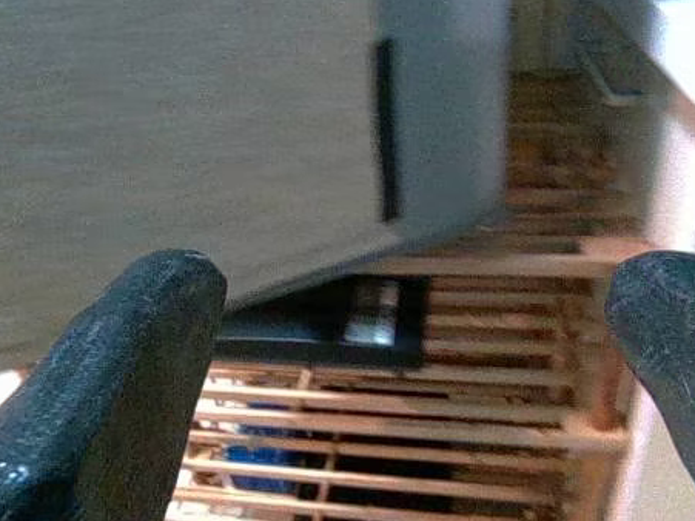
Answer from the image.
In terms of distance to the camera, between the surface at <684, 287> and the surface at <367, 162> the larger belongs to the surface at <367, 162>.
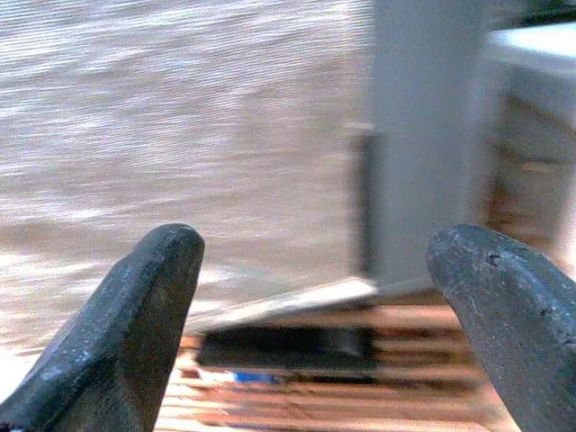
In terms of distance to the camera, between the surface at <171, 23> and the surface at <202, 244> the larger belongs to the surface at <171, 23>.
